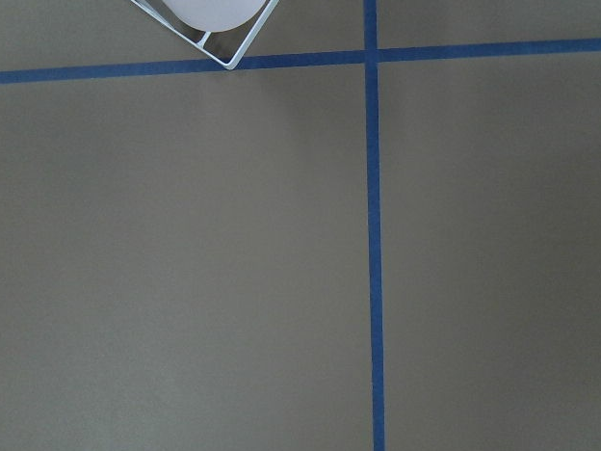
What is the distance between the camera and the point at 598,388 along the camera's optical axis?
370 mm

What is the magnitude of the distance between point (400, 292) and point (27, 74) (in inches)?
14.05

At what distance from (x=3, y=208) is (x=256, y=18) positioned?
0.267m

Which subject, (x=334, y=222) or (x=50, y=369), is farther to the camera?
(x=50, y=369)

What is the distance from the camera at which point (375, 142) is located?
1.176 feet

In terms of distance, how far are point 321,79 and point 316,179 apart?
7.9cm

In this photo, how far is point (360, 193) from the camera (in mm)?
364

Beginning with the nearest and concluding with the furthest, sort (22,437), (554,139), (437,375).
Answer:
(554,139) < (437,375) < (22,437)

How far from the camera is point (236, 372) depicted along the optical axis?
15.20 inches

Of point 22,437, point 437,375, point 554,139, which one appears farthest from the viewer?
point 22,437

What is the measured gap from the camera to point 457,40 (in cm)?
34.7

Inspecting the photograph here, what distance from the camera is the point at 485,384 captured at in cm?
37.5

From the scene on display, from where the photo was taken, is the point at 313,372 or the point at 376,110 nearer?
the point at 376,110

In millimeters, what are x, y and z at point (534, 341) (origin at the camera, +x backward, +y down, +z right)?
(-369, 96, 193)

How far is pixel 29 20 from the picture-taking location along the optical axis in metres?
0.363

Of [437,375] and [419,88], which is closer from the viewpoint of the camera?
[419,88]

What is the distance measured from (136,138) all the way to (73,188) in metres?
0.069

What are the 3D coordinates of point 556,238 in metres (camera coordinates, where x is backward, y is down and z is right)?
(-0.359, 0.010, 0.205)

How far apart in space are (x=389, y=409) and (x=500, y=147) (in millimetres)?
234

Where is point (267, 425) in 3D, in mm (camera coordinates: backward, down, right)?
(-389, 174, -29)

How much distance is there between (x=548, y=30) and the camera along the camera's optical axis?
34.2cm

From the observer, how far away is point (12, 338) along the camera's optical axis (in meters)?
0.394

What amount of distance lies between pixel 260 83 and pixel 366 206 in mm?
131
